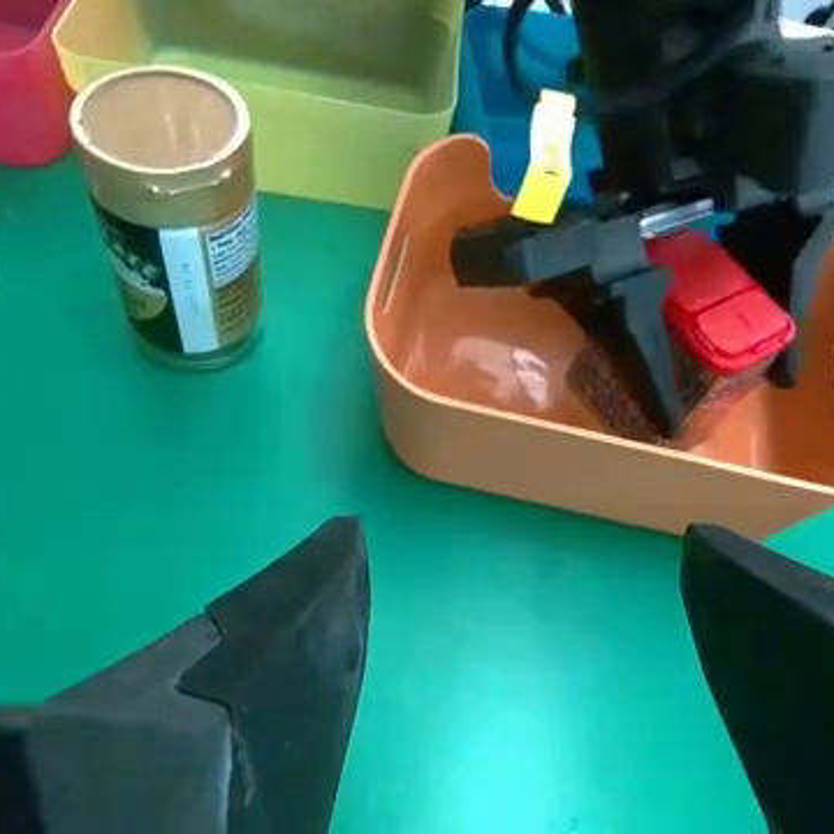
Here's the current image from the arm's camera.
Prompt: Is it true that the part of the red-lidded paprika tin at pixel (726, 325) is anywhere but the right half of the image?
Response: no

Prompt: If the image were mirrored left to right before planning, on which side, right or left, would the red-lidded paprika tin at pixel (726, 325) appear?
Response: left

